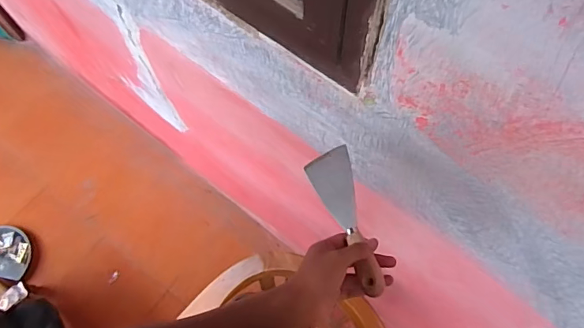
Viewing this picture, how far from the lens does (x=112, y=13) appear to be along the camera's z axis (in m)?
1.142

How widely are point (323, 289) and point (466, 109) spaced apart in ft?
0.878

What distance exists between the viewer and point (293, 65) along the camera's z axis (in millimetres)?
739

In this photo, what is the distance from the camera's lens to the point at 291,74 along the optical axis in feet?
2.524

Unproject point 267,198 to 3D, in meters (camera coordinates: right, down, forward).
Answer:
(-0.101, 0.144, 1.922)

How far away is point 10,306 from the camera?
4.789 ft

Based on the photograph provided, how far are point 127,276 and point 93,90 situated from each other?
2.899ft

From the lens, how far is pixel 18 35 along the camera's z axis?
2.444m

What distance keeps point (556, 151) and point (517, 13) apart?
174mm

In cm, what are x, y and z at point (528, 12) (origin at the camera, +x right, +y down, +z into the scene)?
(20.0, -12.9, 39.0)

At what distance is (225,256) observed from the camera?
2.000 m

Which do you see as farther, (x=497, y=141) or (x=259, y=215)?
(x=259, y=215)

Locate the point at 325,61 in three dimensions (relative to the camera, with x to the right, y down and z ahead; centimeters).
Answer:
(4.8, -14.8, 66.3)

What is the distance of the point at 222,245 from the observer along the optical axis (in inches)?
79.29

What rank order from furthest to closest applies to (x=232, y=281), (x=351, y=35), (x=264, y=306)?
(x=232, y=281) → (x=351, y=35) → (x=264, y=306)

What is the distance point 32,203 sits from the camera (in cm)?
209.2

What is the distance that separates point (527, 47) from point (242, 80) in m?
0.591

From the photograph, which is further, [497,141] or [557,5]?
[497,141]

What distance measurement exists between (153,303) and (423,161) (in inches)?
63.80

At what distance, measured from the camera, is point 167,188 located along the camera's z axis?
6.796 ft

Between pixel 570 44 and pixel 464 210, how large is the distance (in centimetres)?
38.9

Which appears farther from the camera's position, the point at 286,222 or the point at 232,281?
the point at 286,222

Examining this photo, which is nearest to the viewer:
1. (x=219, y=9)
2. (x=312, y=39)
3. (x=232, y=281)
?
(x=312, y=39)
